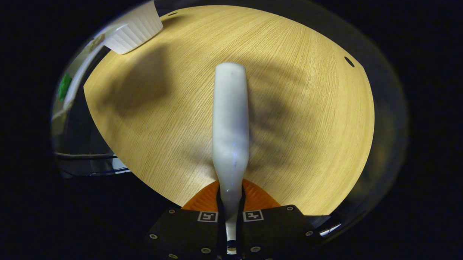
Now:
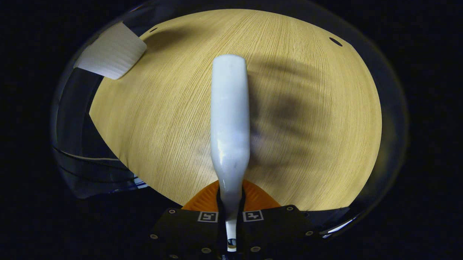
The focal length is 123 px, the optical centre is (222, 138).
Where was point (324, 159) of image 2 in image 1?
[318, 167]
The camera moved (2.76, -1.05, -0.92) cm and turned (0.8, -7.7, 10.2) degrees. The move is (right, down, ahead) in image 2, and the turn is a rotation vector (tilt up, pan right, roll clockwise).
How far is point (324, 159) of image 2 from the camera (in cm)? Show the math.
Same point in image 1: (318, 167)
Lens distortion: too large to triangulate
Estimated depth ≈ 13.5 cm
